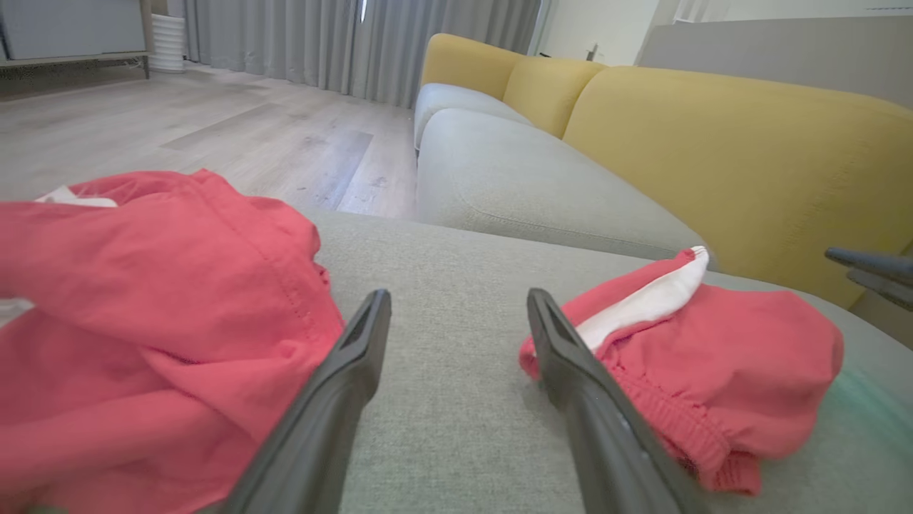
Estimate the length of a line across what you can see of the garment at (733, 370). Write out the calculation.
Real size ≈ 15.0 cm
Edges: (632, 272), (804, 440)
Size in the image = sqrt((804 - 632)^2 + (440 - 272)^2) = 240 px
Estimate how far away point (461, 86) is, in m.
2.544
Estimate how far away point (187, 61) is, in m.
2.929
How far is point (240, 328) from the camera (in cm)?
14.8
